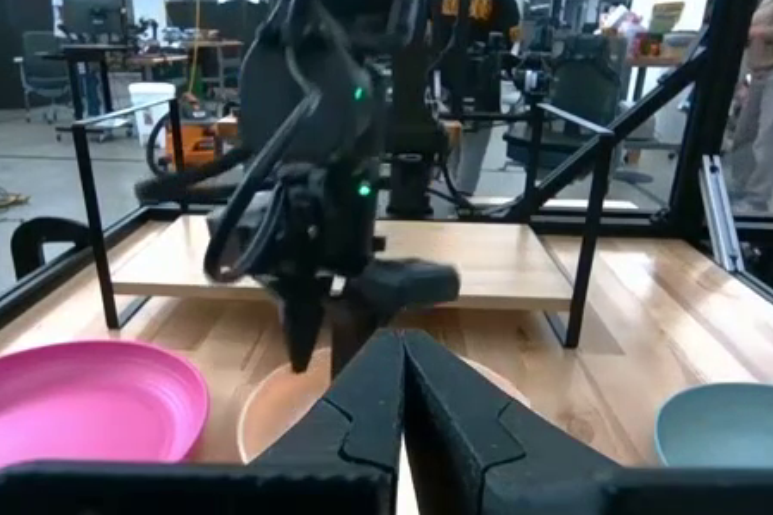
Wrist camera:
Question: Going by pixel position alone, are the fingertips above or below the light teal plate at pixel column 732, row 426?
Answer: above

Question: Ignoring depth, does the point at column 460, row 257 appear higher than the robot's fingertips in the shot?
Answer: yes

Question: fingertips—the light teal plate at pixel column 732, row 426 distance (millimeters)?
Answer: roughly 377 millimetres

